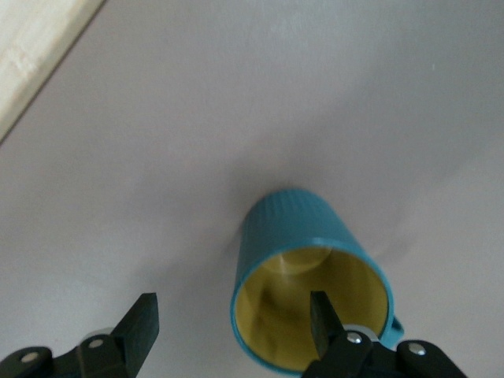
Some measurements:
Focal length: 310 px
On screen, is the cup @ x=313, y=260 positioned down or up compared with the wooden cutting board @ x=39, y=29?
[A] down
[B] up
[A]
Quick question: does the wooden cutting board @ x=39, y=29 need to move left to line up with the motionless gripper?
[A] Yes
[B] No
[B]
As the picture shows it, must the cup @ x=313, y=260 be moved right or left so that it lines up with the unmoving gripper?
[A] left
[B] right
[A]
